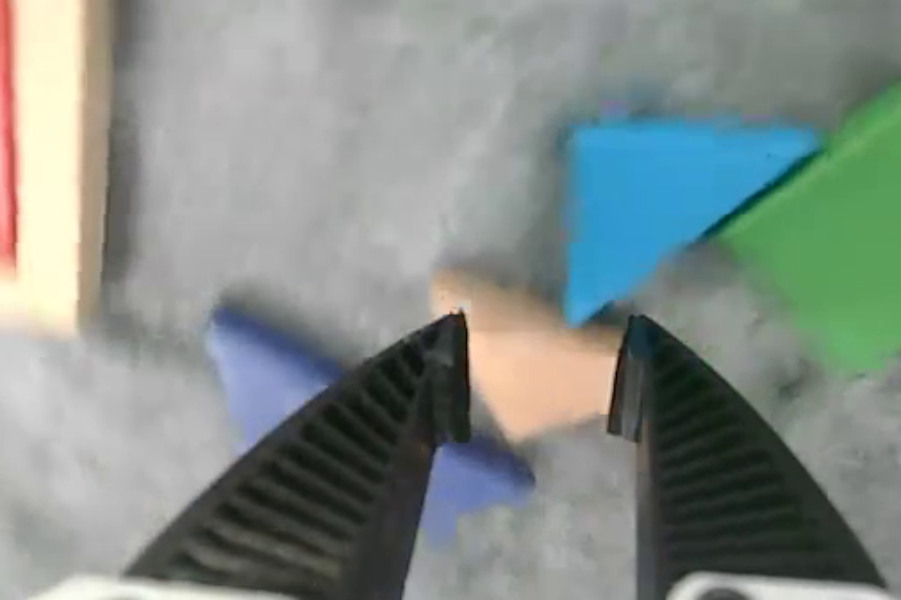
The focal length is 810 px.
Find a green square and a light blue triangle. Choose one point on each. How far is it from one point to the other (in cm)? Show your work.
Green square: at (880, 224), depth: about 11.9 cm
Light blue triangle: at (657, 206), depth: about 11.8 cm
Offset across the image: about 3.3 cm
Depth offset = 11.9 - 11.8 = 0.1 cm
Total distance = sqrt(offset across the image^2 + depth offset^2) = sqrt(3.3^2 + 0.1^2) = 3.3 cm
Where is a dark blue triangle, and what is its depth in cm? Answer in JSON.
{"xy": [273, 377], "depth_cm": 13.5}
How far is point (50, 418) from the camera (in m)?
0.149
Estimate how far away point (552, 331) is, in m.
0.133
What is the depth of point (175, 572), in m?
0.077
